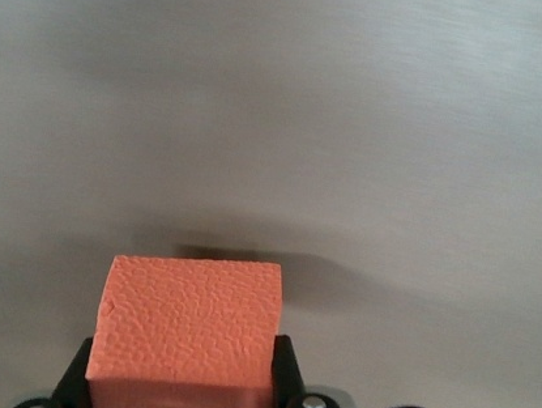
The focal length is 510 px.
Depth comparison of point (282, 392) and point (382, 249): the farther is point (382, 249).
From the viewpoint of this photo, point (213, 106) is 19 centimetres away.
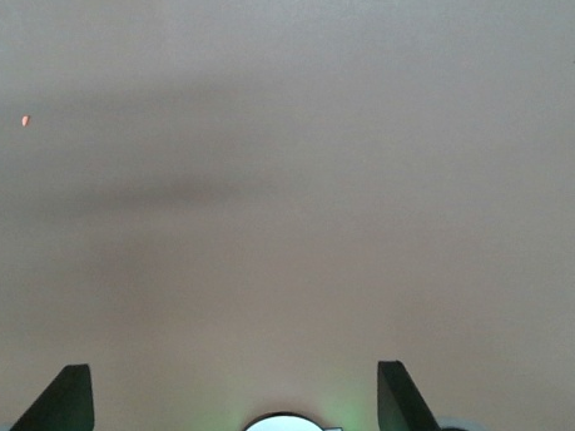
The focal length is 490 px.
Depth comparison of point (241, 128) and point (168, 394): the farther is point (168, 394).
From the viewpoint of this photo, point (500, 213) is 64 centimetres away.
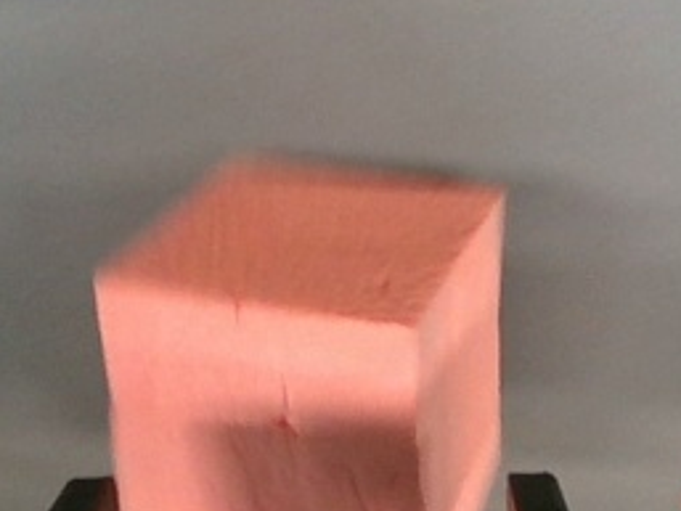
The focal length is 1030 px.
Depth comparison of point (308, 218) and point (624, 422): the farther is point (624, 422).
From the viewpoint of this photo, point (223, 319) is 16 centimetres away.
